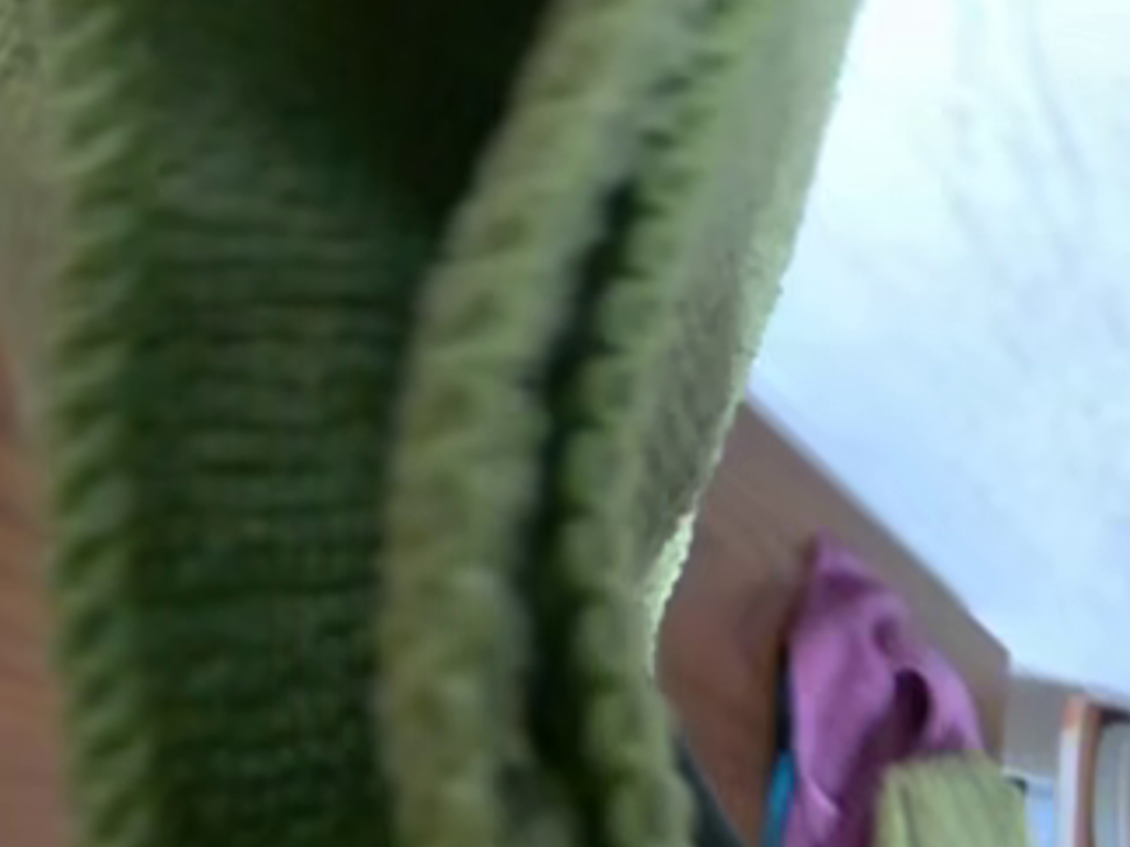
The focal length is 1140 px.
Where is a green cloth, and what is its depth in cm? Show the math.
Pixel: (949, 806)
Edge pixels: (879, 822), (1023, 822)
Size in pixels = 1023 - 879 = 144 px
Actual size ≈ 6.3 cm
Depth = focal length · actual size / size in pixels = 1140 · 6.3 / 144 = 49.9 cm
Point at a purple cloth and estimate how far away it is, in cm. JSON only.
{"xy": [879, 694], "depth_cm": 53.9}
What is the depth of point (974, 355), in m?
0.505
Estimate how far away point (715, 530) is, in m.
0.498
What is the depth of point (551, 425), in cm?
6.8
